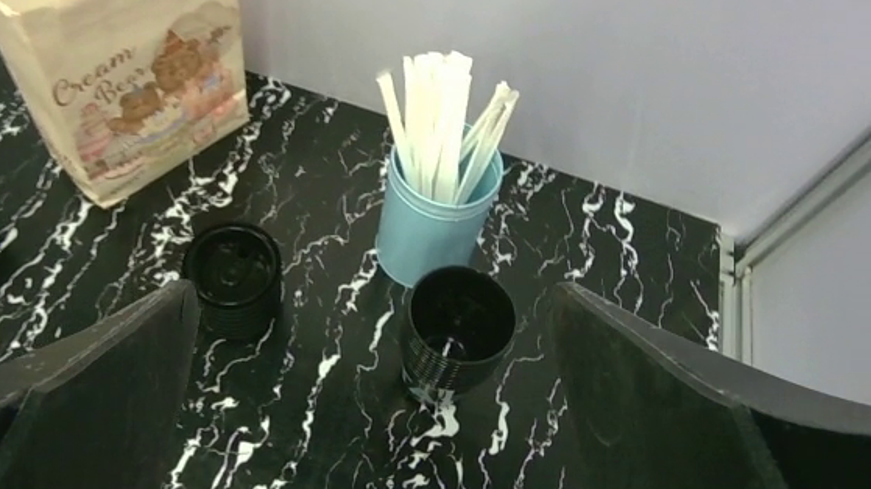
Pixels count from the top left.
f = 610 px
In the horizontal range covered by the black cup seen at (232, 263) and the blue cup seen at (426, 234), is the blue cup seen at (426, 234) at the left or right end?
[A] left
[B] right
[B]

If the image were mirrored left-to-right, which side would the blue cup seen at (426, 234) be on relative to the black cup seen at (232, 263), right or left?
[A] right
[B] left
[B]

